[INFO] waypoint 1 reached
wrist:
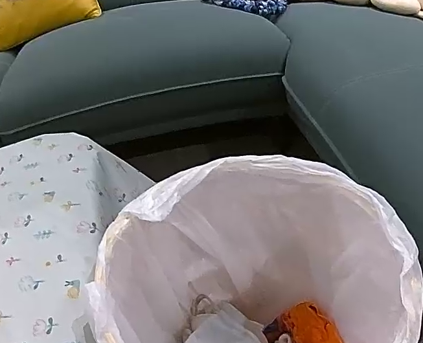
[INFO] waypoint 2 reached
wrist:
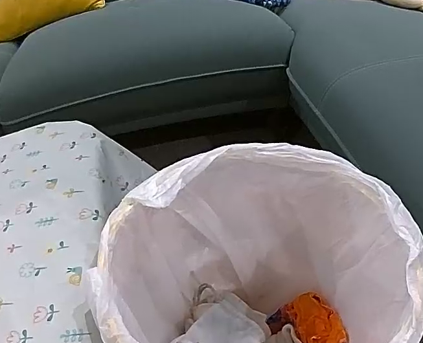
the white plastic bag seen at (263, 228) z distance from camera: 16.8 inches
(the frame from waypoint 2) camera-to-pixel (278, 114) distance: 48.9 inches
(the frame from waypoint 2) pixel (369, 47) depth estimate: 30.7 inches
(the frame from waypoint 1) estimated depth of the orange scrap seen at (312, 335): 16.1 inches
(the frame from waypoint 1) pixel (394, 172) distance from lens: 21.7 inches
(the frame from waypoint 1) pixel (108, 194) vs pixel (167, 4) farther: pixel (167, 4)
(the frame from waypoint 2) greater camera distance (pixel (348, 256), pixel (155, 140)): pixel (155, 140)
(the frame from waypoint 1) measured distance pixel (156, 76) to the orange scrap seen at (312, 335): 26.2 inches
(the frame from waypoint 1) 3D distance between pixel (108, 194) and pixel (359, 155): 15.7 inches
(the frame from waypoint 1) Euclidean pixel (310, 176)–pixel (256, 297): 7.0 inches
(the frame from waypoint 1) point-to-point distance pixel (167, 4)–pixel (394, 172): 35.1 inches
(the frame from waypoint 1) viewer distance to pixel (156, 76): 35.0 inches
